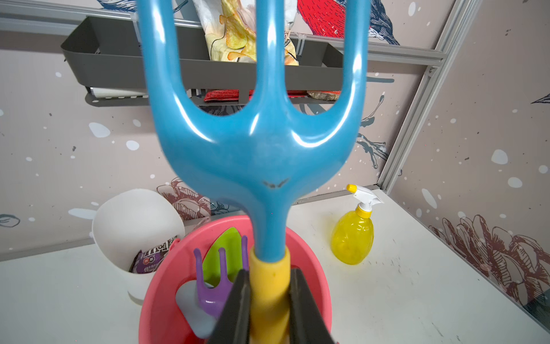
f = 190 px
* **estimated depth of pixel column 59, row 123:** 368 mm.
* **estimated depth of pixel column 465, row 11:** 489 mm.
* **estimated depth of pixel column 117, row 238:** 330 mm.
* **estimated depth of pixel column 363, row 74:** 64 mm.
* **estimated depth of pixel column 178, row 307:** 260 mm.
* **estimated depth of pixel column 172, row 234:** 385 mm.
